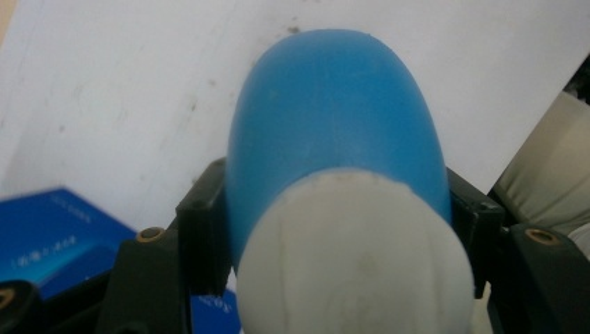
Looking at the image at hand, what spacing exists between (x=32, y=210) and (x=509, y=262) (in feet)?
1.158

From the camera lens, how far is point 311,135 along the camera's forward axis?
72 millimetres

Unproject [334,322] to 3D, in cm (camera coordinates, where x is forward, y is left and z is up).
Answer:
(5.1, -0.7, -2.6)

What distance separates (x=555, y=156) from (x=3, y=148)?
26.04 inches

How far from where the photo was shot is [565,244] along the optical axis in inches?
2.67

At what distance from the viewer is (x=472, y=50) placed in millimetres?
273

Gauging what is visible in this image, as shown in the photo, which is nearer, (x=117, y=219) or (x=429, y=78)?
(x=429, y=78)

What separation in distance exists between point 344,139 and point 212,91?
256 mm

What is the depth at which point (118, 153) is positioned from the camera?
317mm

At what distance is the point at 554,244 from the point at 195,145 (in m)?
0.292

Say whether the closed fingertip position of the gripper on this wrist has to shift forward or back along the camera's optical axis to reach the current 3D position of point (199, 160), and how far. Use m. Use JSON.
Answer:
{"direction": "forward", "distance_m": 0.196}

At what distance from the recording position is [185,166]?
1.025 feet

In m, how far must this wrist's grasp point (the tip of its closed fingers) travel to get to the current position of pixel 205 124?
0.221

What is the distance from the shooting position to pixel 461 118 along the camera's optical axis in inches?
11.11

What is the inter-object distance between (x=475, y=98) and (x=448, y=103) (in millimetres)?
24

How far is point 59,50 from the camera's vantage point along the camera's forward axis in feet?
1.005

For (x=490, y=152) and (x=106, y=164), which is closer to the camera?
(x=490, y=152)

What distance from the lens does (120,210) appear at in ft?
1.072

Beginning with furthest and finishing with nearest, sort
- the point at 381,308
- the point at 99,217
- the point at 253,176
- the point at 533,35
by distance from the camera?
the point at 99,217 > the point at 533,35 > the point at 253,176 > the point at 381,308

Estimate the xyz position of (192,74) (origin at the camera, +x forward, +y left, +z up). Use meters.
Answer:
(0.298, 0.101, 0.092)

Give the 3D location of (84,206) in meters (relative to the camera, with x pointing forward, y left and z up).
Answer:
(0.316, 0.222, -0.041)

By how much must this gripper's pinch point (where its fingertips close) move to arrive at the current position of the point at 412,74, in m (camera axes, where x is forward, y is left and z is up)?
(0.166, -0.099, 0.094)

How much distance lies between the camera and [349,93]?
77mm

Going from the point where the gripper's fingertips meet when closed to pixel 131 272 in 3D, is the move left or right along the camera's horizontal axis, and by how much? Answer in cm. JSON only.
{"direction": "left", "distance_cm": 4.3}

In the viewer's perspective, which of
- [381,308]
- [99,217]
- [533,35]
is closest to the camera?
[381,308]

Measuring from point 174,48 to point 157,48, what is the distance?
17 mm

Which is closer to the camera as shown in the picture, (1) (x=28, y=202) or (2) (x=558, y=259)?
(2) (x=558, y=259)
